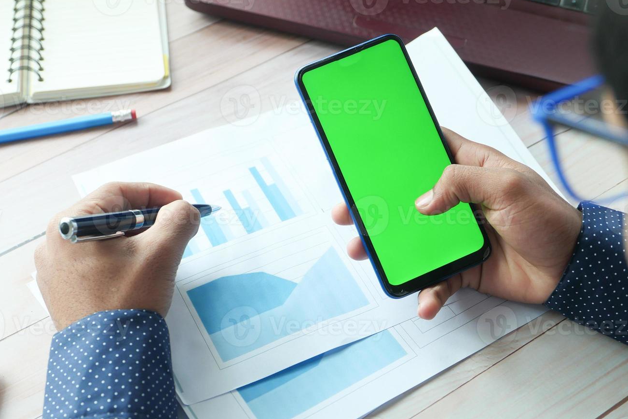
> Checking: how far is the shirt sleeve cuff near (111, 376) from the pen clip near (96, 237)?
8.8cm
> How far away from the viewer does the pen clip near (96, 237) sit?
44.3cm
> how big is the pen clip near (96, 237) lengthwise
3.5cm
